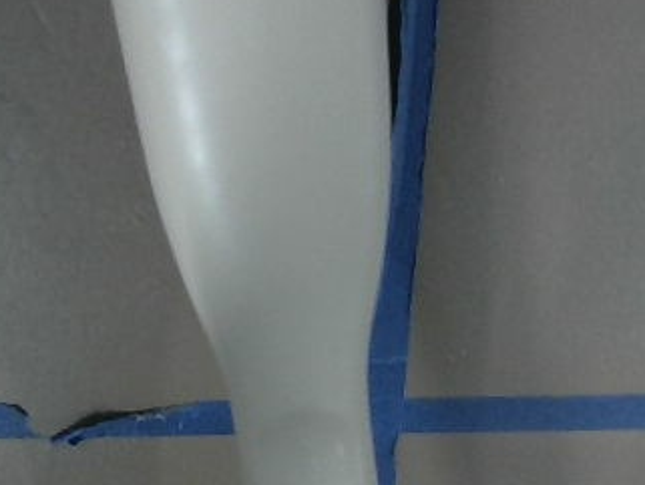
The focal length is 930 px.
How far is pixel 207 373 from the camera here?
214mm

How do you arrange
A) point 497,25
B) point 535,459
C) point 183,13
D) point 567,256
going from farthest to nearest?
point 535,459
point 567,256
point 497,25
point 183,13

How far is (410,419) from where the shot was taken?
225 mm

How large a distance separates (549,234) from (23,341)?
0.392ft

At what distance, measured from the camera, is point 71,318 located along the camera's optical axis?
0.204 meters

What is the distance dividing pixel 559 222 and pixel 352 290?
0.079 meters

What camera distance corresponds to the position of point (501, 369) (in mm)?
222

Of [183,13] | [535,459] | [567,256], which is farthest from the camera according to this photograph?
[535,459]

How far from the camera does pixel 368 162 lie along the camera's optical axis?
5.62 inches

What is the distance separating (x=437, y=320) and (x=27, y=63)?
0.106 meters

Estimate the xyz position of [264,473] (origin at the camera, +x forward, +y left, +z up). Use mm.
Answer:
(149, 9, -37)

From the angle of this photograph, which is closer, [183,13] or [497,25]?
[183,13]

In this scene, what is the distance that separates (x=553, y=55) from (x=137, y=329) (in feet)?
0.344

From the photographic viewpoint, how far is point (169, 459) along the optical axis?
222 mm

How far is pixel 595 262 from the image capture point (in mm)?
214

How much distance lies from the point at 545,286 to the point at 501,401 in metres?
0.031

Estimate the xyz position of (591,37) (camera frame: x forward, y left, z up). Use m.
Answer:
(0.194, -0.053, 0.040)

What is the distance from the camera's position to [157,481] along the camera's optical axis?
0.224 m

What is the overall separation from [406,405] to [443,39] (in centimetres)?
8.6

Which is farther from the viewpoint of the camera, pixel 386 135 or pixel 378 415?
pixel 378 415

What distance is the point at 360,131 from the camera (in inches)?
5.51

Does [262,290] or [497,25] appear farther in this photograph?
[497,25]

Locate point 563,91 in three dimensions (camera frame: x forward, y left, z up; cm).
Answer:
(19.7, -4.8, 3.0)
